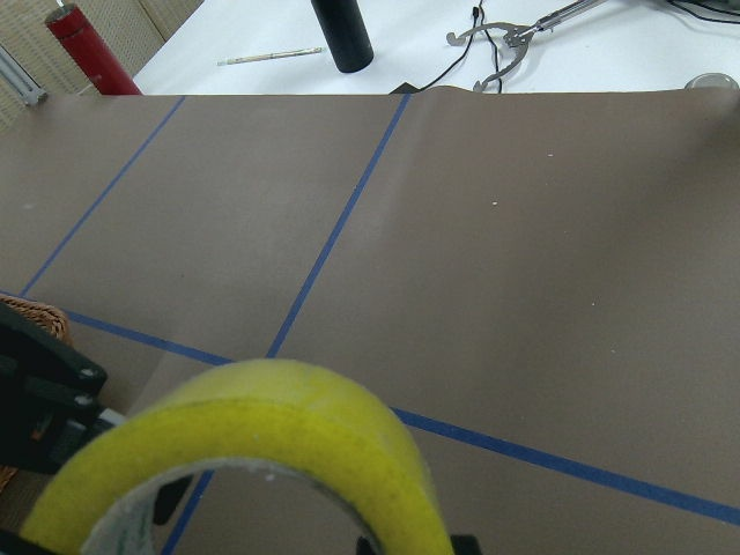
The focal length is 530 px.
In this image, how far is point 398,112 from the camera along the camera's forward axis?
0.67 m

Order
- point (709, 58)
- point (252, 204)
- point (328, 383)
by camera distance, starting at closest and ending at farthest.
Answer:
point (328, 383)
point (252, 204)
point (709, 58)

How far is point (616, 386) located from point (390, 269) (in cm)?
22.6

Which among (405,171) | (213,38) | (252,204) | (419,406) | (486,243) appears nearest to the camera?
(419,406)

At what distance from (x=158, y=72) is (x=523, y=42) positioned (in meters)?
0.81

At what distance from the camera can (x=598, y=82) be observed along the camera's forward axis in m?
0.74

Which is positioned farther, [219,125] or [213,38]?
[213,38]

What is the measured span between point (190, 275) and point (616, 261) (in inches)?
17.50

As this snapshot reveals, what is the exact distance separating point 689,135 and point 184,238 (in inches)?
21.98

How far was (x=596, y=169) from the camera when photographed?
51.7 centimetres

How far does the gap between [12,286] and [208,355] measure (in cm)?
36.9

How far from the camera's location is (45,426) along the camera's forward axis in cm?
18.2

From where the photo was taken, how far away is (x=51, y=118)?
3.240 ft

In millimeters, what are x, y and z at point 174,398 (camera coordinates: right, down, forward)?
(-48, 30, 131)

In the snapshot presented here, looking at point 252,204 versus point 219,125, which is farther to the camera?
point 219,125

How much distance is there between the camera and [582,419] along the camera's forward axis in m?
0.39

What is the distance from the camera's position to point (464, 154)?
586mm

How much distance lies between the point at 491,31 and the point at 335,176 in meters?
0.45

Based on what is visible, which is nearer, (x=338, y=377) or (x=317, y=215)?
(x=338, y=377)

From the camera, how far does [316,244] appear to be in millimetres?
577

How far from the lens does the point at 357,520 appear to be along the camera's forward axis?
12.2 centimetres

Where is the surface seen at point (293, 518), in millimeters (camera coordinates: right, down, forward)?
(-59, 187, 411)

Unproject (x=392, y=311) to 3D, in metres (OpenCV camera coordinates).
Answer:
(0.021, 0.033, 0.494)
